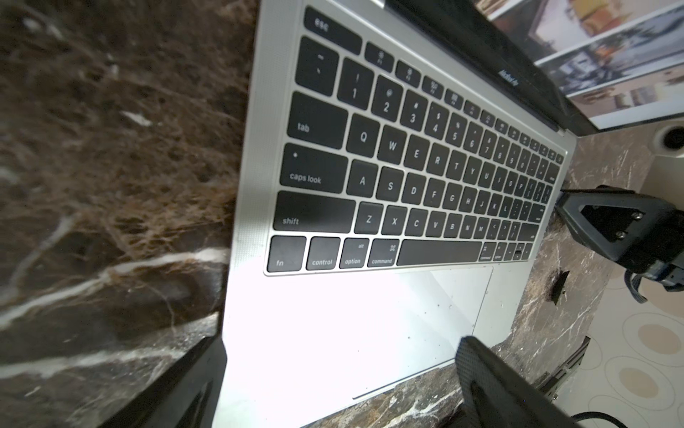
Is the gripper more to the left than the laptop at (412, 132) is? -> yes
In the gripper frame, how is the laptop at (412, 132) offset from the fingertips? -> 1.5 inches right, then 2.6 inches up, then 2.8 inches forward
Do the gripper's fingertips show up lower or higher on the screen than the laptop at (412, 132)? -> lower
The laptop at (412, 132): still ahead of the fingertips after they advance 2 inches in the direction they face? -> yes
